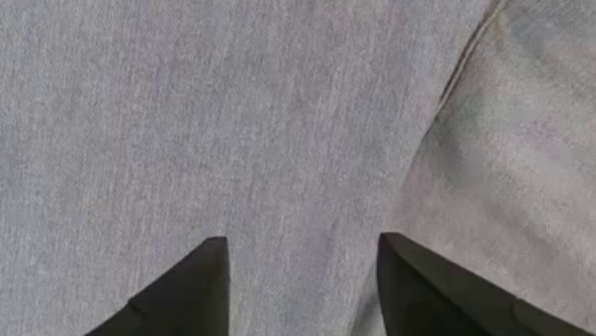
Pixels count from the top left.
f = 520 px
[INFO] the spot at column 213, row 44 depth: 22cm
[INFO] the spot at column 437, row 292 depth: 8cm
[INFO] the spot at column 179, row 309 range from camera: 7cm
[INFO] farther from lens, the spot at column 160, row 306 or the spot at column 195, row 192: the spot at column 195, row 192
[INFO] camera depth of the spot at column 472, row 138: 22cm
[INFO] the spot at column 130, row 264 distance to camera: 23cm
